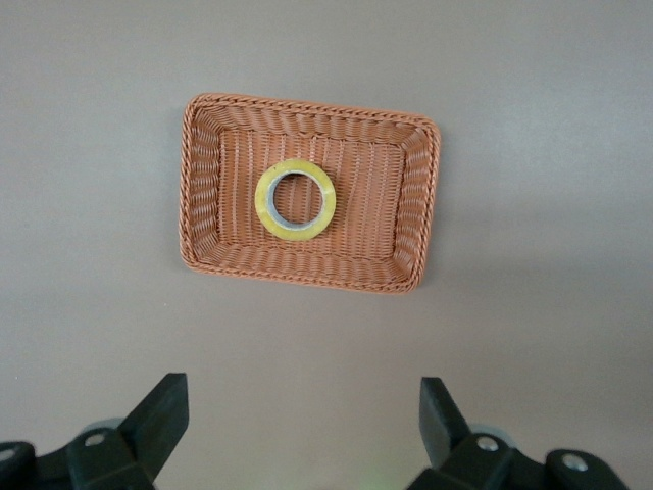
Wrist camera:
[request] Tell me if the spot at <587, 222> is nearer to the camera than 30 in. Reply YES or NO.
[reply] YES
[request] What's the distance between the spot at <587, 222> and the spot at <245, 334> (inches)? No need to be exact.
[reply] about 22 in
[request] what depth is the spot at <279, 228> at
Answer in inches. No need to be exact.
[reply] about 22 in
[request] dist the spot at <58, 409> to the spot at <279, 228> (inches)? No need to be exact.
[reply] about 20 in
[request] Does the gap between the lens and the spot at <256, 57> exceed 53 in? Reply YES or NO.
[reply] NO
[request] Verify: the spot at <58, 409> has smaller depth from the camera than the spot at <393, 162>. Reply YES or NO.
[reply] NO
[request] what depth is the spot at <245, 334> at
Answer in inches. No need to be exact.
[reply] about 25 in
[request] In three-dimensional space, how far apart are the spot at <522, 74> and the spot at <393, 162> (inches)? No need to be exact.
[reply] about 9 in
